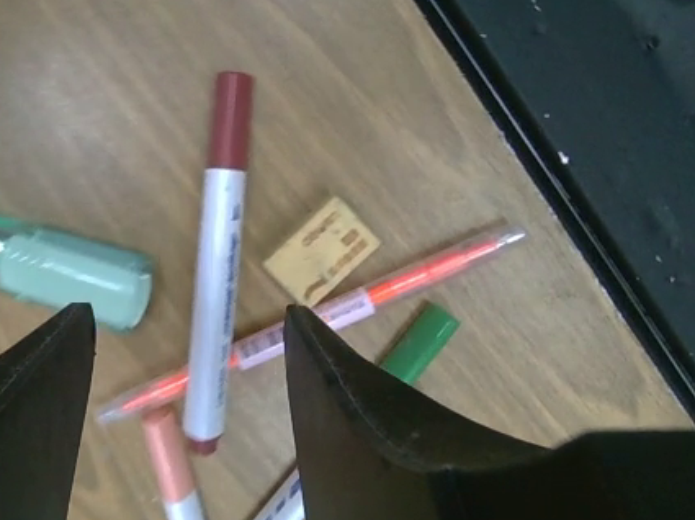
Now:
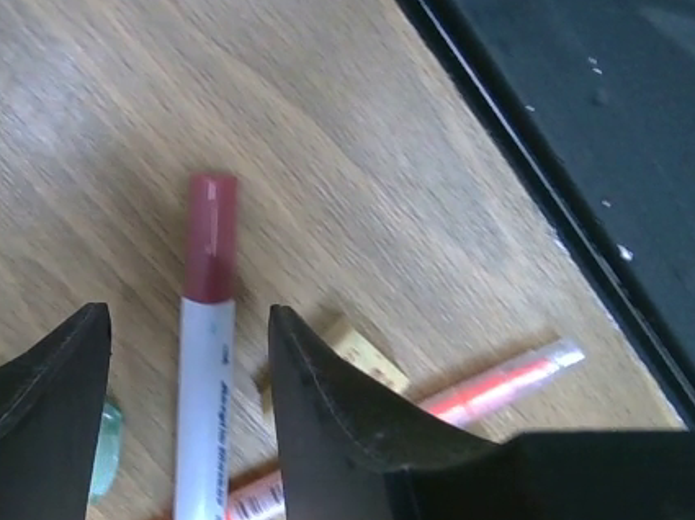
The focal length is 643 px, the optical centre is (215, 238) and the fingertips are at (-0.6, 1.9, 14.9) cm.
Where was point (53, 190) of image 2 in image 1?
[112, 83]
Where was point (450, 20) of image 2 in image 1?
out of view
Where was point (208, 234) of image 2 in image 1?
[227, 121]
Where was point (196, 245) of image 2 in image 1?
[217, 129]
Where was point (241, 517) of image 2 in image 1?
[244, 357]
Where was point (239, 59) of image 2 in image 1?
out of view
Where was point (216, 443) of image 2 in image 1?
[225, 286]
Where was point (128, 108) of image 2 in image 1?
[173, 23]
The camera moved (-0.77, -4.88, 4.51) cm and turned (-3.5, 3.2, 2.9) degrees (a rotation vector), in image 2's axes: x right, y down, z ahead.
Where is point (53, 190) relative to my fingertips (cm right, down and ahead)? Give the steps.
Match in image 1: (112, 83)
Lens distortion: small
Corrected for the turn = (112, 83) rotated by (3.5, -3.2, -2.9) degrees = (64, 45)
Parallax in y = 45 - 190 = -145 px
Pixels from centre = 45 - 238 = -193 px
Depth = (focal length * move down - pixels from centre * move ahead) / parallax = (643 * (-4.88) - (-193) * 4.51) / (-145) = (-3137.84 - (-870.43)) / (-145) = -2267.41 / (-145) = 15.6 cm
Right of the camera = (x - centre x) * depth / focal length = (53 - 215) * 15.6 / 643 = -3.9 cm
Down from the camera = (y - centre y) * depth / focal length = (190 - 238) * 15.6 / 643 = -1.2 cm
From the fingertips = (right, down, depth) - fingertips = (-3.9, -1.2, 15.6) - (-0.6, 1.9, 14.9) = (-3.3, -3.1, 0.7) cm
Between the fingers? no
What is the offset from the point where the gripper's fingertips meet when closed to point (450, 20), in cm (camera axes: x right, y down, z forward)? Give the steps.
Match in image 1: out of view, so can't triangulate
Depth by eye ~ 15.3 cm
Right of the camera = (x - centre x) * depth / focal length = (450 - 215) * 15.3 / 643 = 5.6 cm
Down from the camera = (y - centre y) * depth / focal length = (20 - 238) * 15.3 / 643 = -5.2 cm
From the fingertips = (right, down, depth) - fingertips = (5.6, -5.2, 15.3) - (-0.6, 1.9, 14.9) = (6.2, -7.1, 0.4) cm
Between the fingers? no
